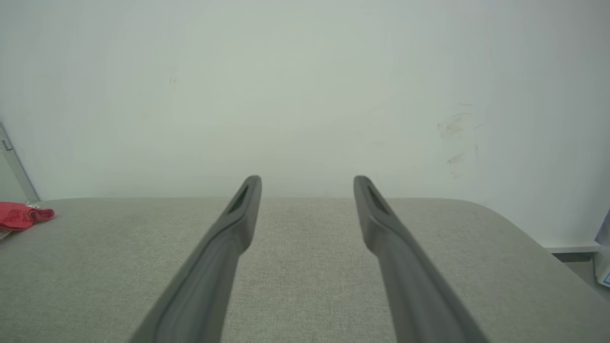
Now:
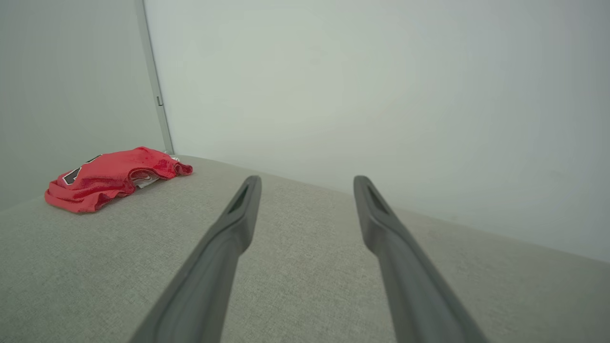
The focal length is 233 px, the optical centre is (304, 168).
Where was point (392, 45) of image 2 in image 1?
[242, 60]
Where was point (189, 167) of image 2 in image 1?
[50, 211]
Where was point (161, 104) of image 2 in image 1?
[10, 148]
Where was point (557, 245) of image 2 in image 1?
[402, 195]
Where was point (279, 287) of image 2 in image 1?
[145, 294]
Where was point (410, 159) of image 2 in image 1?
[283, 154]
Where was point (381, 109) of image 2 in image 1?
[247, 116]
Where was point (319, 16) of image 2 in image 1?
[169, 37]
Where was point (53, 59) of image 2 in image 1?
out of view
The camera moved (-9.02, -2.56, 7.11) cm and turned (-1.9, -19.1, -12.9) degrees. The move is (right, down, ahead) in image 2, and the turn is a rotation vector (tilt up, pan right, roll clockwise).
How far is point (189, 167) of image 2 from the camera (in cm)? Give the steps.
Match in image 1: (50, 211)
Lens distortion: too large to triangulate
Depth: about 50.8 cm
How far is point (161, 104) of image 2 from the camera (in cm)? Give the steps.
Match in image 1: (10, 148)
Lens distortion: too large to triangulate
Depth: about 91.3 cm
